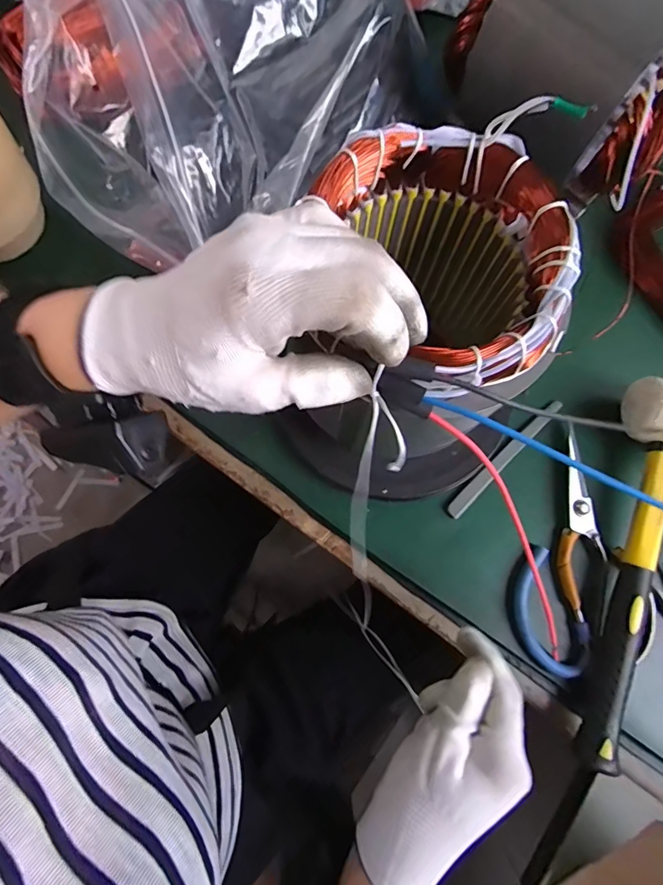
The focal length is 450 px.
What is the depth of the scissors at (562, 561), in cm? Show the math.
Edges: (584, 477), (525, 653)
Actual size across the line of sight ≈ 14.3 cm
Size in pixels = √((584 - 525)² + (653 - 477)²) = 186 px
Depth = focal length · actual size / size in pixels = 450 · 14.3 / 186 = 34.6 cm
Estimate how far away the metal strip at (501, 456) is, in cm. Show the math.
Edges: (556, 401), (448, 516)
Actual size across the line of sight ≈ 12.7 cm
Size in pixels = √((556 - 448)² + (516 - 401)²) = 158 px
Depth = focal length · actual size / size in pixels = 450 · 12.7 / 158 = 36.2 cm
